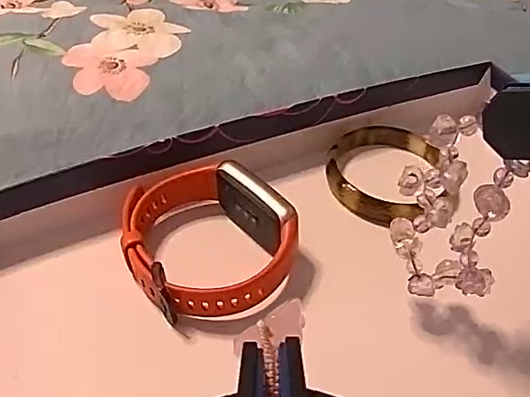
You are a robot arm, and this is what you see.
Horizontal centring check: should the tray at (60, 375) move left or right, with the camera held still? right
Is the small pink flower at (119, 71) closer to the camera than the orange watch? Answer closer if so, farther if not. farther
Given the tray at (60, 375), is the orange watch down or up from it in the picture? up
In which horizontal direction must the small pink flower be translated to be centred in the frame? right
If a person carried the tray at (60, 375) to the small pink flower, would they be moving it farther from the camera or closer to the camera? farther
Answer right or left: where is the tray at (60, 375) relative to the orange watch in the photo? left
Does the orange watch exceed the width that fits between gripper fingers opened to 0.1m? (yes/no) no
